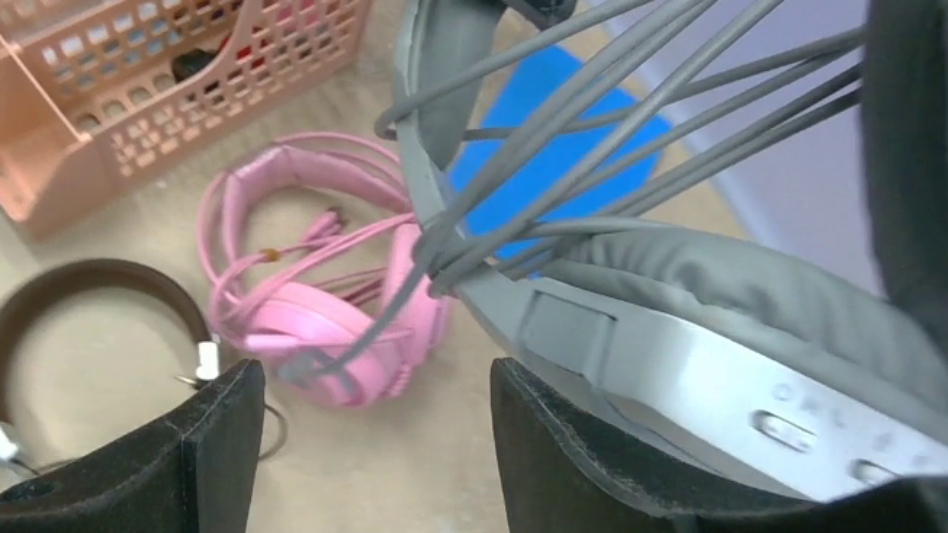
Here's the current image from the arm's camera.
Give me the side offset to the pink headset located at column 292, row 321, measured from the fingertips.
[A] left: 5.5 centimeters
[B] right: 5.5 centimeters
A

gap between jaw tips and the dark ear cushion located at column 925, row 60?
[A] 23.8 centimeters
[B] 13.3 centimeters
B

With 30 centimeters more along my pointing direction, would I still be short of the pink headset?
[A] No
[B] Yes
A

